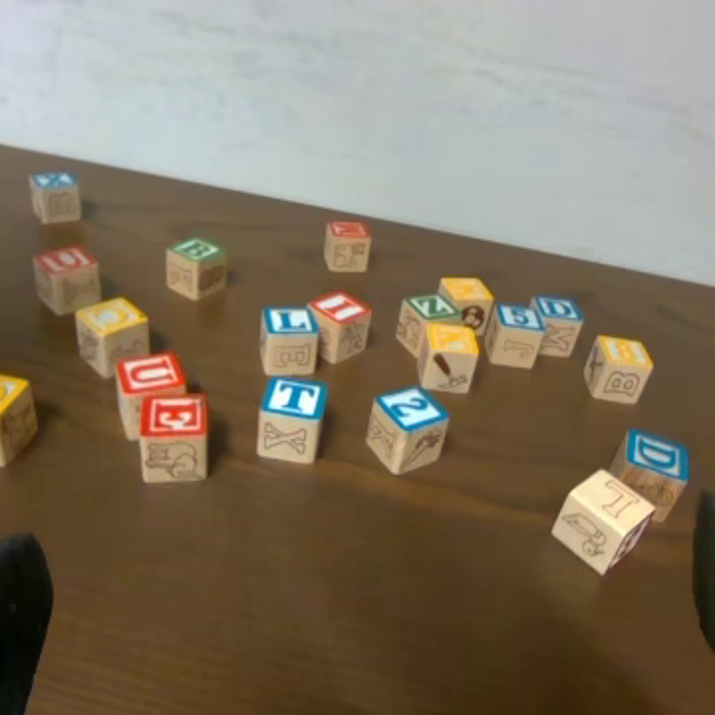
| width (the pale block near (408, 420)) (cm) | 4 |
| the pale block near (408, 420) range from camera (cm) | 32 |
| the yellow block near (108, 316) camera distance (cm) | 36 |
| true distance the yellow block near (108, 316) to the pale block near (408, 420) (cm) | 18 |
